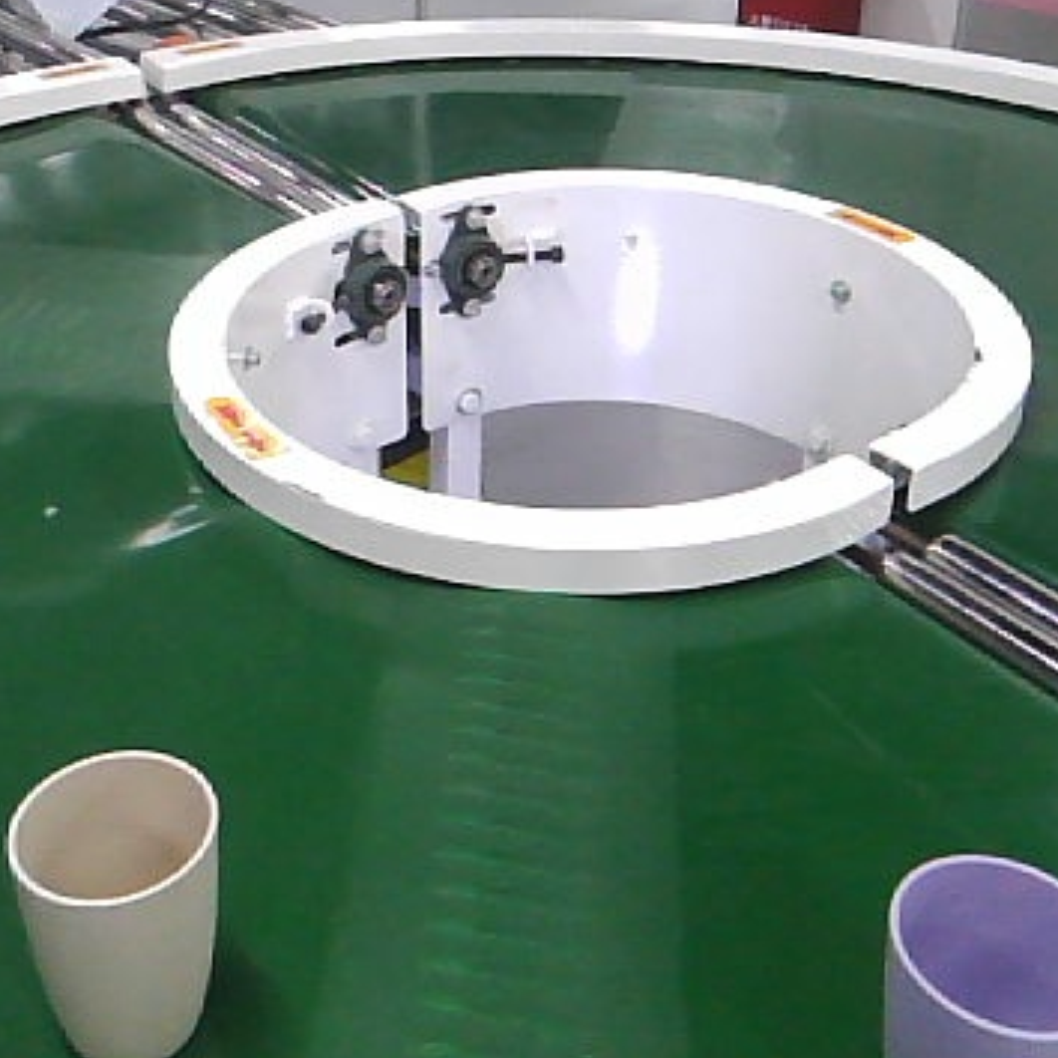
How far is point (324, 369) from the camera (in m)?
1.286
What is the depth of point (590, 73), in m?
1.858
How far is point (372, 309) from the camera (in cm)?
126.1
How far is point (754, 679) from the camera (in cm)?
79.6
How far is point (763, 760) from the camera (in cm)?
74.3
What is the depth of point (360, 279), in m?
1.261
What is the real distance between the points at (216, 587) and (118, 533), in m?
0.098
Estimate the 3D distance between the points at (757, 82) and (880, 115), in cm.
15.1
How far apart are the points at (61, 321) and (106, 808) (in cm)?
64.0
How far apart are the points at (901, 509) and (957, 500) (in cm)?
5.7
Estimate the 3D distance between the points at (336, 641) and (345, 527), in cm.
7.8
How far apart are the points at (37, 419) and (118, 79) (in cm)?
73.1
